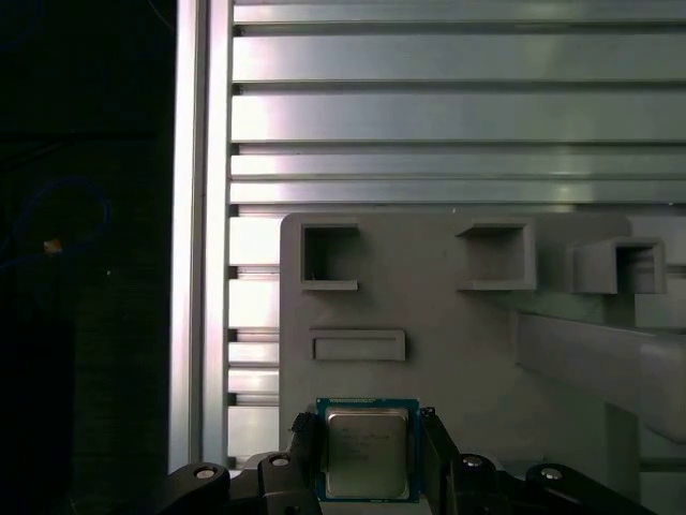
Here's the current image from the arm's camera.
**If I drew a straight line from the grey fixture plate located at x=429, y=321 to the cpu located at x=366, y=452, how long would it be in mm?**
around 125 mm

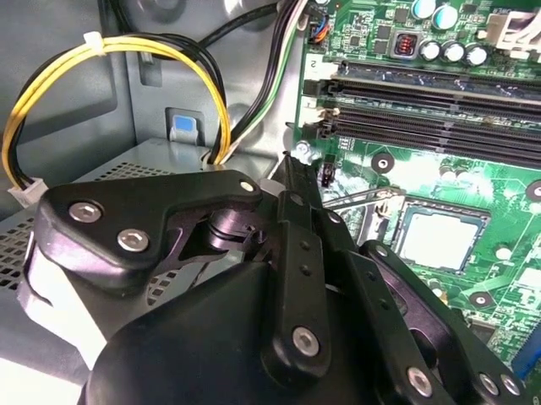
**If I drew a straight line from the thin metal lever located at x=364, y=198 to point x=206, y=339, how long would it be in mm?**
around 145 mm

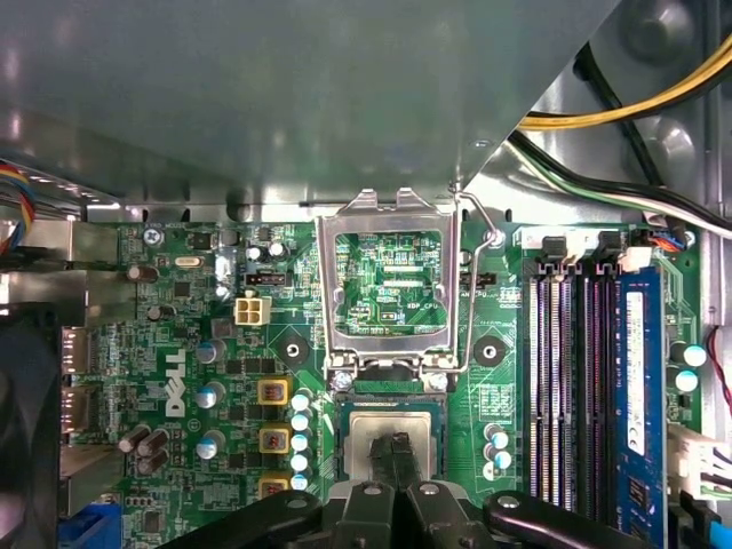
**If I drew a straight line from the cpu located at x=365, y=430 to point x=230, y=170, how long would it be in mm?**
around 103 mm

